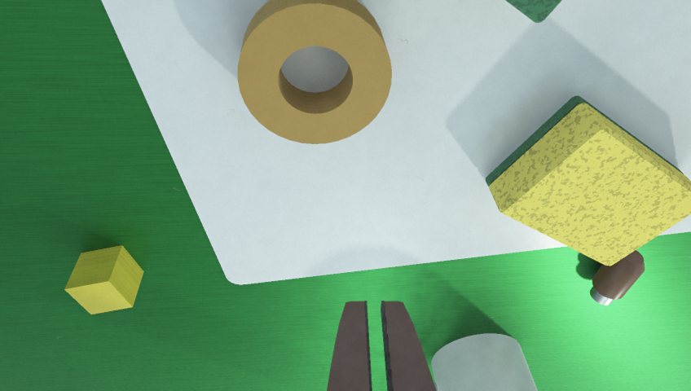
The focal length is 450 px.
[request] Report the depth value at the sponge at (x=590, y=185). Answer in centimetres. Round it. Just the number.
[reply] 24
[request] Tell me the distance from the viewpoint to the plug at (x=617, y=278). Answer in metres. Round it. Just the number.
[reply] 0.31
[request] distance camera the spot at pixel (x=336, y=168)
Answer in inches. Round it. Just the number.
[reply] 10
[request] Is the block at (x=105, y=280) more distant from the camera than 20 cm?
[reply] Yes.
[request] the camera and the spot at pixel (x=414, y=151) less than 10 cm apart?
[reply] No.
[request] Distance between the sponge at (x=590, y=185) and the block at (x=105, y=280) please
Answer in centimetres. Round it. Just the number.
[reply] 27
